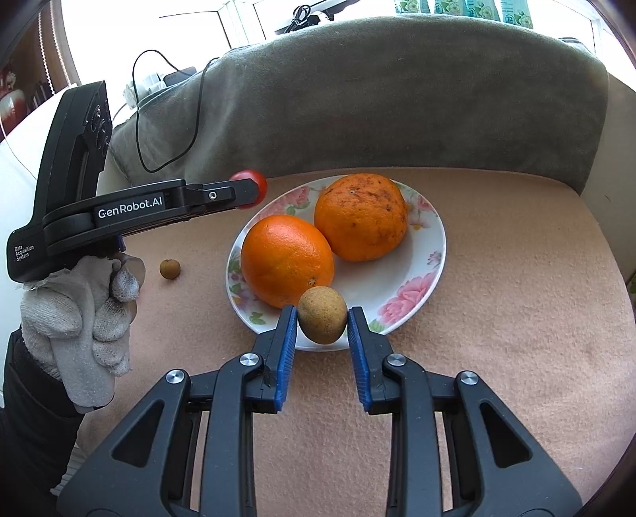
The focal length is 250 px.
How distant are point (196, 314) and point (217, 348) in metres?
0.051

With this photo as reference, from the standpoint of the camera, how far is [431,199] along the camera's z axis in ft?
0.733

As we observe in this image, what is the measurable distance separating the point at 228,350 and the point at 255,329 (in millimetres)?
51

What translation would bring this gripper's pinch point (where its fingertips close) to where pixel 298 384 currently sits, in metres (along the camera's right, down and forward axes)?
(-0.015, 0.052, 0.016)

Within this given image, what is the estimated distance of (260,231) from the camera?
160 mm

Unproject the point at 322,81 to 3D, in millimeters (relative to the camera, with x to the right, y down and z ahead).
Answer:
(4, -166, 199)

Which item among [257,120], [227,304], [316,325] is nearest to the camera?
[316,325]

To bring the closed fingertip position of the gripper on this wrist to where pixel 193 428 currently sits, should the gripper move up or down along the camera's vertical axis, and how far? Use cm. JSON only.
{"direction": "down", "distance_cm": 2.2}

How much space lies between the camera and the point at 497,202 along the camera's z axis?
0.647 feet

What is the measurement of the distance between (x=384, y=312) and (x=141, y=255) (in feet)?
1.225

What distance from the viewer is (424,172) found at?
24.8 cm

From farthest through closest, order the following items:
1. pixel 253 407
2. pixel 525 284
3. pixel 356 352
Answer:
pixel 525 284, pixel 356 352, pixel 253 407

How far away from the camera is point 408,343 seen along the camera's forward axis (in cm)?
14.6

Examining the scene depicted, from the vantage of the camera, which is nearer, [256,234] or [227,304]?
[256,234]

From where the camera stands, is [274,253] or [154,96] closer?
[274,253]

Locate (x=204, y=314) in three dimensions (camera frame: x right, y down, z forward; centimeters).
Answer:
(-10.8, 6.0, 20.9)

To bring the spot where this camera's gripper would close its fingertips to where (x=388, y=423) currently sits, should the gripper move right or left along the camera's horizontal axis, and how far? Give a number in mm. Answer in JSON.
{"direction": "right", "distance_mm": 39}

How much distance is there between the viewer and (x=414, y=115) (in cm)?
20.6

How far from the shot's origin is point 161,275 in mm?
272

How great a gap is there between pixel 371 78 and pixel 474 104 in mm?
105

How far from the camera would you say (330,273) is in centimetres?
15.9

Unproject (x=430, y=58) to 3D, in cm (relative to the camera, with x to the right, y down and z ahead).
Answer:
(10.1, -17.5, 15.4)

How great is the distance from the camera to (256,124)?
0.244 m

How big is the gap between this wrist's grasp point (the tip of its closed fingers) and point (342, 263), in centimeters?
7.8

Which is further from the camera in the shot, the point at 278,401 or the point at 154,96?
the point at 154,96

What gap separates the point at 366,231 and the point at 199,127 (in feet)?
0.887

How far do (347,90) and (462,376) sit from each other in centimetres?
24.3
